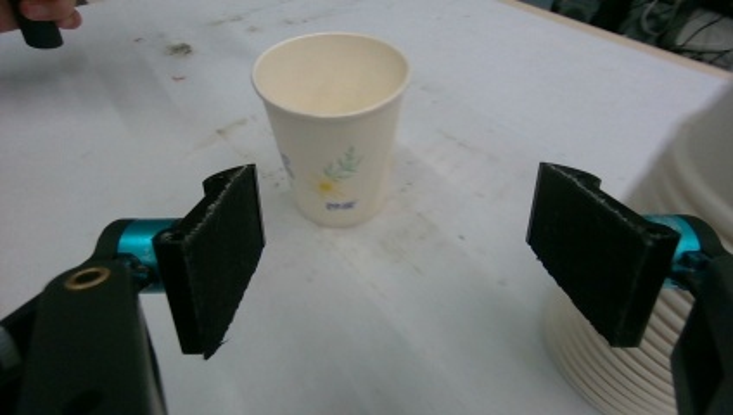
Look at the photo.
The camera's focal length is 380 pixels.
> How wide do my fingers need to spread to hold the paper cup at pixel (329, 76)? Round it. Tell me briefly.
The paper cup at pixel (329, 76) has a width of 0.06m.
> real length of the paper cup at pixel (329, 76)? Round it. Tell me briefly.
The physical length of the paper cup at pixel (329, 76) comes to roughly 0.09m.
